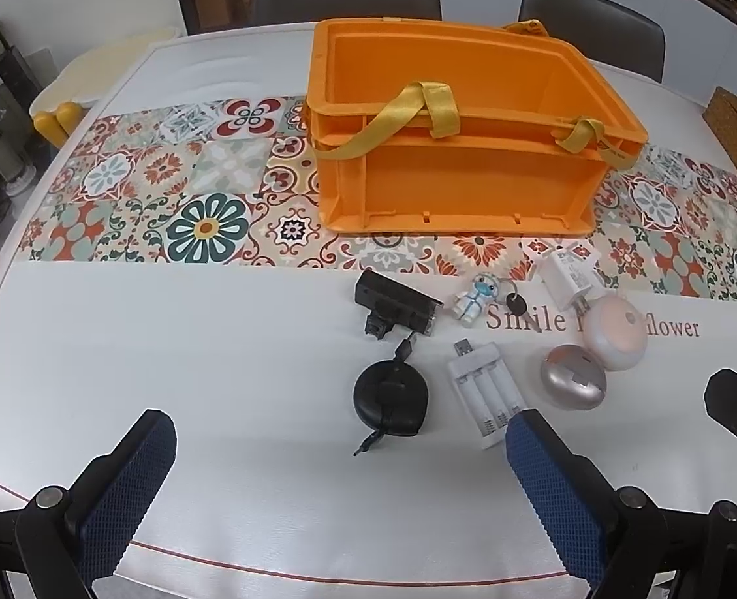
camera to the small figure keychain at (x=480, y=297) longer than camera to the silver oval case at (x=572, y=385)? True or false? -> true
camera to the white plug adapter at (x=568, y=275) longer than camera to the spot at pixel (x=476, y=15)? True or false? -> false
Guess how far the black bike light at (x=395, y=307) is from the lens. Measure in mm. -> 317 mm
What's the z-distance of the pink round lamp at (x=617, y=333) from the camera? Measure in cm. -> 30.3 cm
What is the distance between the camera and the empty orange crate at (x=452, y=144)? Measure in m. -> 0.281 m
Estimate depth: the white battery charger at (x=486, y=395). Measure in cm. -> 30.2 cm
